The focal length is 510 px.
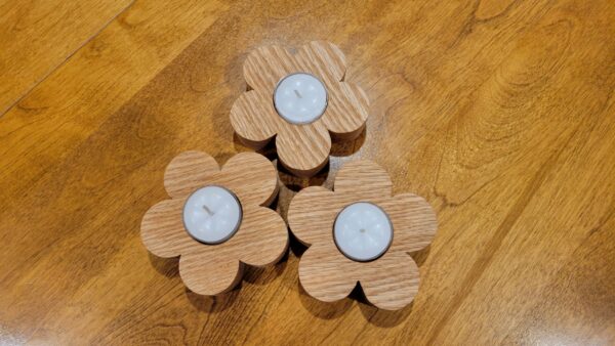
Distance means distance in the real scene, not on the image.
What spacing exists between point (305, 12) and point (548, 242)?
0.34 m

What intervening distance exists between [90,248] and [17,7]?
28cm

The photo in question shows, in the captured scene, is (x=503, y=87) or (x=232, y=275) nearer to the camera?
(x=232, y=275)

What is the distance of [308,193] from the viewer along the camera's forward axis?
45cm

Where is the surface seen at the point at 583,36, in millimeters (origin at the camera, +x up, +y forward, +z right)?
(146, 548, 294)

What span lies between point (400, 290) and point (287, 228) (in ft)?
0.37

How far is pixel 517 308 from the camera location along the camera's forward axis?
1.56 feet

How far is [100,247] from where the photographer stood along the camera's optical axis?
1.61 feet

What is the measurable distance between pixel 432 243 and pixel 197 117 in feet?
0.87

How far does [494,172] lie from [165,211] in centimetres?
32

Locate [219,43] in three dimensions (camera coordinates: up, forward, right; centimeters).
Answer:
(14, 55, -9)

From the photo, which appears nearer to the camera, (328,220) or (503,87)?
(328,220)

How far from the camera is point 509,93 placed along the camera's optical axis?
0.53 m

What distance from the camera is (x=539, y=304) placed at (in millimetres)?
477

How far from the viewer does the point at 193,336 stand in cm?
47

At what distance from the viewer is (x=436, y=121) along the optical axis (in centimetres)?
52

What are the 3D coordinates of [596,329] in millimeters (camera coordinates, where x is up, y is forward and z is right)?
(-143, 470, 263)

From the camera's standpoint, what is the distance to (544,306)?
48 cm

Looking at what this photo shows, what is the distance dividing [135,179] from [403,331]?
29cm

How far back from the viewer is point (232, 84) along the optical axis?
536mm

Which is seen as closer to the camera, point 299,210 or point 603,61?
point 299,210
